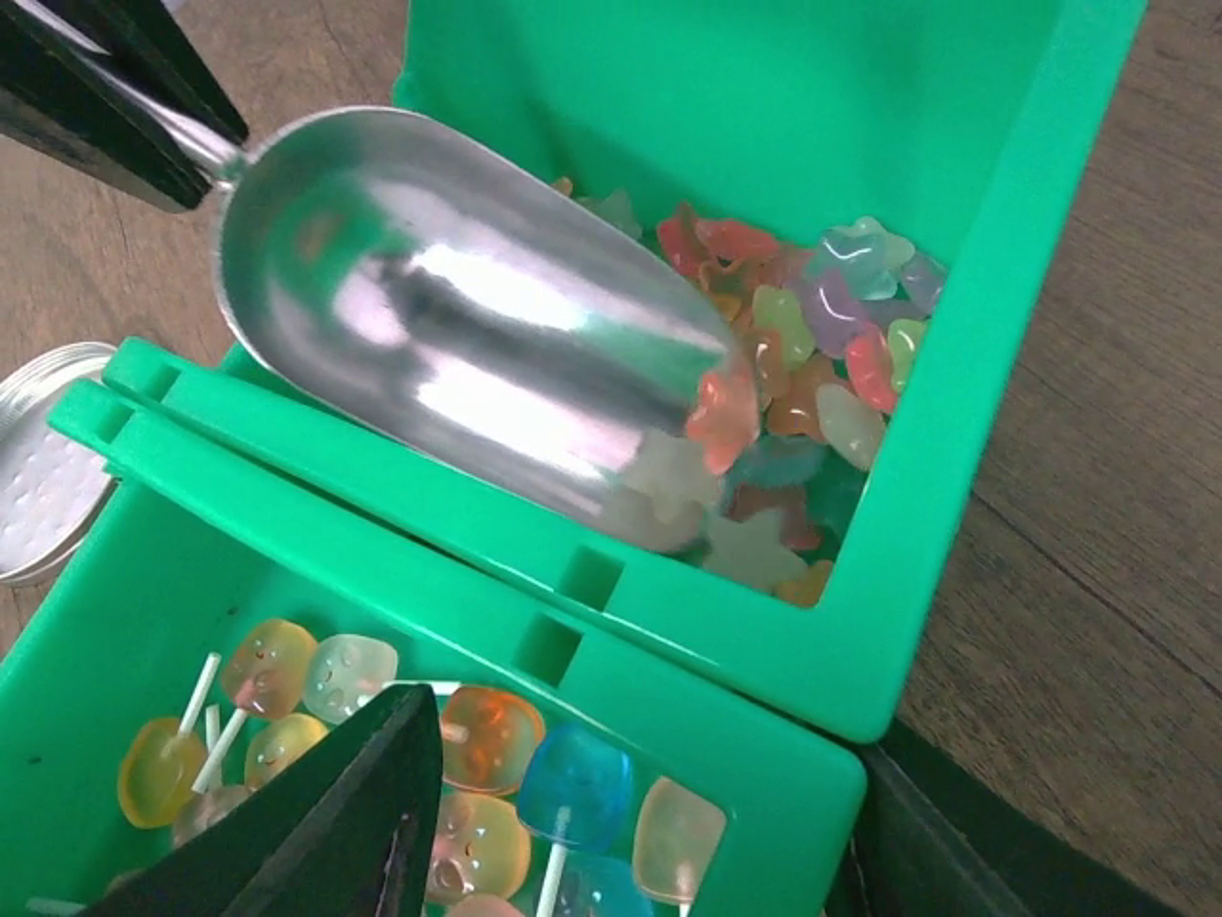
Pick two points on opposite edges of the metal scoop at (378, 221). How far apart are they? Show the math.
True span: about 5.5 cm
Opposite edges: (298, 386), (429, 119)
Apparent span = sqrt((429 - 298)^2 + (386 - 119)^2) = 297 px
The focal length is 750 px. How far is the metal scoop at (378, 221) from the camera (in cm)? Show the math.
Distance from the camera = focal length * true span / apparent span = 750 * 5.5 / 297 = 13.9 cm
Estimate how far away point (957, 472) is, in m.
0.08
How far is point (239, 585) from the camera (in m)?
0.19
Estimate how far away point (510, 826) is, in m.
0.15
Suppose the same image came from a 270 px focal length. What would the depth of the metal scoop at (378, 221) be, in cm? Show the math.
Distance from the camera = focal length * true span / apparent span = 270 * 5.5 / 297 = 5.0 cm
